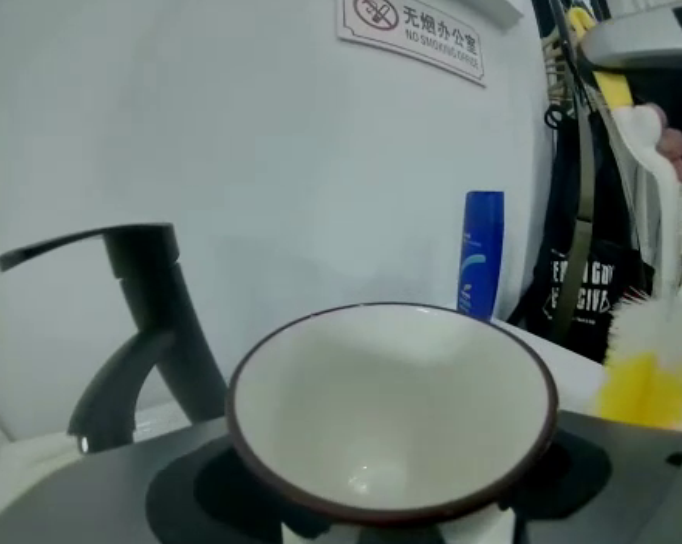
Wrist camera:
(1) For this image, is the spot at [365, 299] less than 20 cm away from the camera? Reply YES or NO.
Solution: NO
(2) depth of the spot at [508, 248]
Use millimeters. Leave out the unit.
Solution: 376
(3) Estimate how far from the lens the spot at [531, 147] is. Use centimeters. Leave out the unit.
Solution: 31.5
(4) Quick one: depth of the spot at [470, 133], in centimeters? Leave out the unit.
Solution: 29.8
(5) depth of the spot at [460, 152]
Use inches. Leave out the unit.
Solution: 11.8
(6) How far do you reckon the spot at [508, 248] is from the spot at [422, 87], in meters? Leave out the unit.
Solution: 0.319
